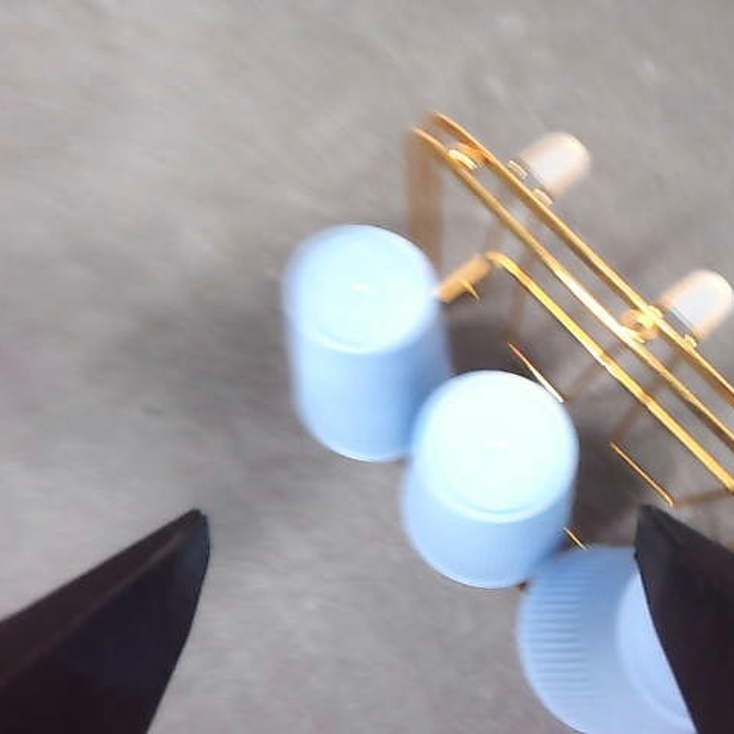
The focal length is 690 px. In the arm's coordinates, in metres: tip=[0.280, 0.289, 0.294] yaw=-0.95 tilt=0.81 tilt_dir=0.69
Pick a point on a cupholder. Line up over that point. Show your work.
Cupholder: pixel (639, 399)
Going straight down, the gripper lands at: (453, 633)
Gap right in the image: about 0.111 m
Gap up in the image: about 0.129 m
Image right, in the arm's axes = (cos(yaw), sin(yaw)) = (cos(-0.95), sin(-0.95)) = (0.582, -0.813)
Image up, in the arm's axes = (-sin(yaw), cos(yaw)) = (0.813, 0.582)
Move = gap right * image right + gap up * image up = 0.111 * (0.582, -0.813) + 0.129 * (0.813, 0.582) = (0.169, -0.015) m
New position = tip + move = (0.280, 0.289) + (0.169, -0.015) = (0.449, 0.274) m
Length of the move = sqrt(0.169^2 + (-0.015)^2) = 0.170 m
Already lined up (within 0.02 m)? 0.170 >= 0.02, so no
